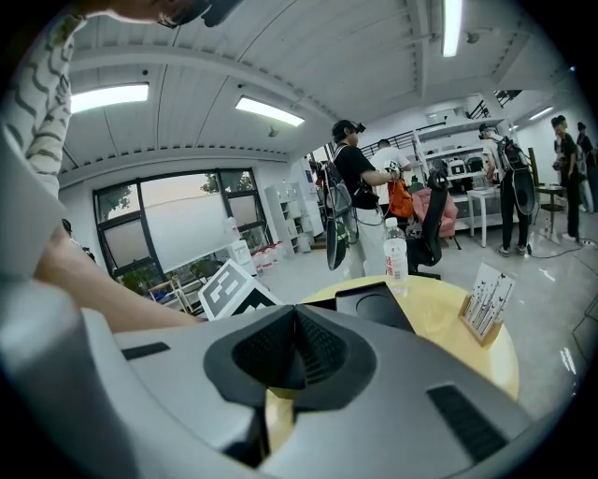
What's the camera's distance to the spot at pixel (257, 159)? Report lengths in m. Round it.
3.22
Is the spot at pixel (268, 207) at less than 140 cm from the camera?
No.
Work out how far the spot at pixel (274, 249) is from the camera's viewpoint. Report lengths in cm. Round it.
290
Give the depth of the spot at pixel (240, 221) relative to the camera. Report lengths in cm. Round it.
319
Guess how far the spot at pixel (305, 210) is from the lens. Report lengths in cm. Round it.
355
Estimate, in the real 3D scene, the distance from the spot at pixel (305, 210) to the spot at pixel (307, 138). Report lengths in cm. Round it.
194
